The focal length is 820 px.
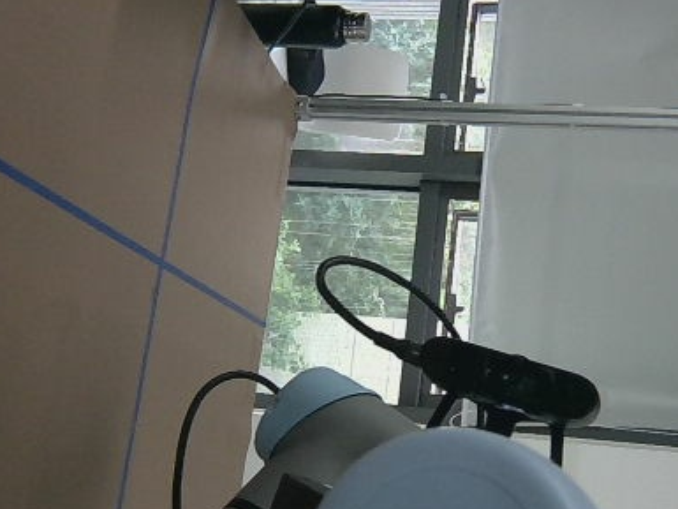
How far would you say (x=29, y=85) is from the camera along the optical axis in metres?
0.745

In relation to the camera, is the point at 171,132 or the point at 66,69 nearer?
the point at 66,69

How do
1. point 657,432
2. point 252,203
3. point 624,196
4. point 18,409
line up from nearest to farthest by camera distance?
point 18,409
point 252,203
point 657,432
point 624,196

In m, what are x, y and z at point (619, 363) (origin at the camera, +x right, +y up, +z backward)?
(0.878, -0.341, -2.487)

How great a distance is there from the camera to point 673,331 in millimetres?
2475

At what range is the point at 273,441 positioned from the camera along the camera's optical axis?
1.614 feet

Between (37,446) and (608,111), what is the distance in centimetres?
98.8

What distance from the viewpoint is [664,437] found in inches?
93.12

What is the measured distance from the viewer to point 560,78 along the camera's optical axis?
109.72 inches

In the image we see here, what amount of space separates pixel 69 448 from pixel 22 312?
165 mm

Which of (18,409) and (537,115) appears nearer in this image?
(18,409)

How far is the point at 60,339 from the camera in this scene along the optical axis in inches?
31.83

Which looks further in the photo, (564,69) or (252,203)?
(564,69)

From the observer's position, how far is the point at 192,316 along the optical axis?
1096 millimetres

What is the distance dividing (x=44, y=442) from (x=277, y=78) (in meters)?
0.753

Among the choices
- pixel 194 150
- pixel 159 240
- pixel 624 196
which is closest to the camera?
pixel 159 240

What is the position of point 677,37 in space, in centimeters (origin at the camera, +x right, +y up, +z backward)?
(114.9, 73.9, -274.1)

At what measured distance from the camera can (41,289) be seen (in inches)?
30.46

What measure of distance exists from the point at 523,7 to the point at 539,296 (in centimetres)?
102.9

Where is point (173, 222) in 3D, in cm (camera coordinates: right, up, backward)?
(-20.1, 3.8, -102.9)

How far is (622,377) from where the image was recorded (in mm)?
2476

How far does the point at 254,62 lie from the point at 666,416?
71.16 inches

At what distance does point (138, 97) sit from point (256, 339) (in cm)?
51.7
